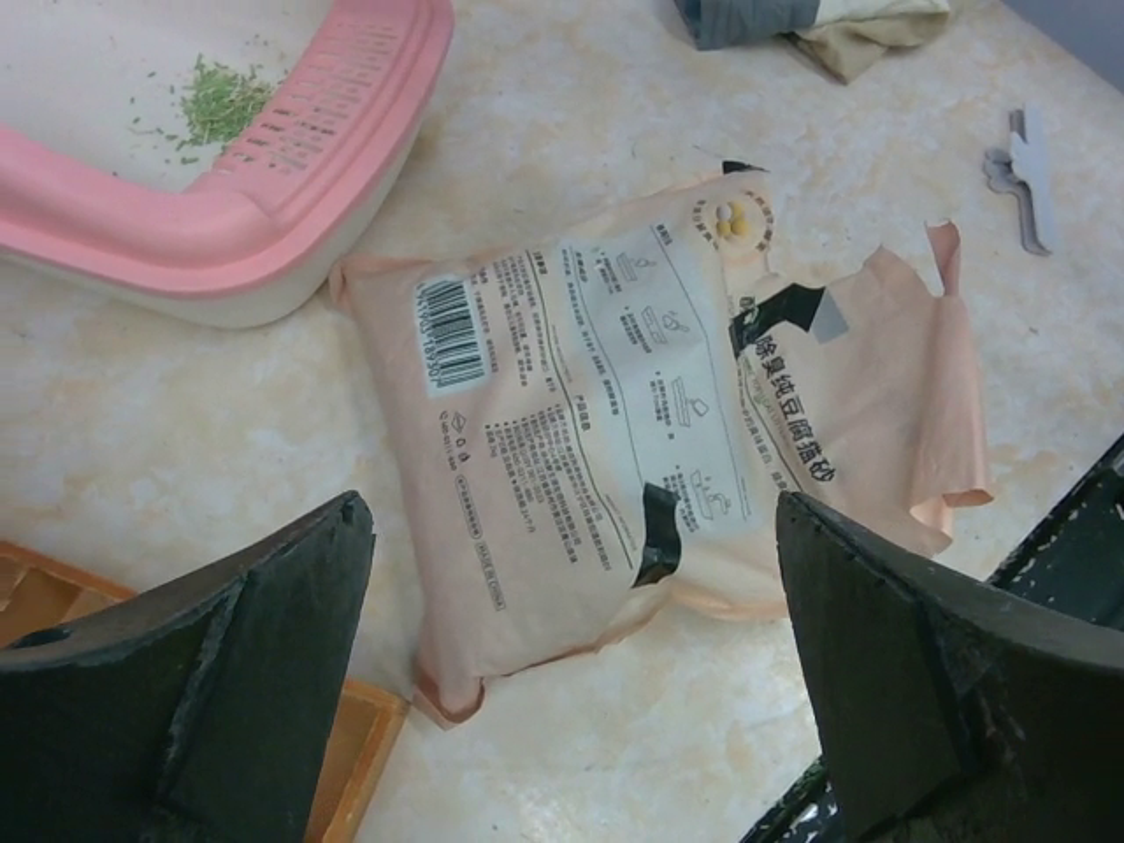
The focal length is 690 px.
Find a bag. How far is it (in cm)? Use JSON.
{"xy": [606, 390], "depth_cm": 33.3}
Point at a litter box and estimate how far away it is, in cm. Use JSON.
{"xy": [213, 236], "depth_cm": 31.4}
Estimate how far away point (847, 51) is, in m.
0.538
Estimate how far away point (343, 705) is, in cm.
32.4
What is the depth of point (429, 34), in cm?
40.1
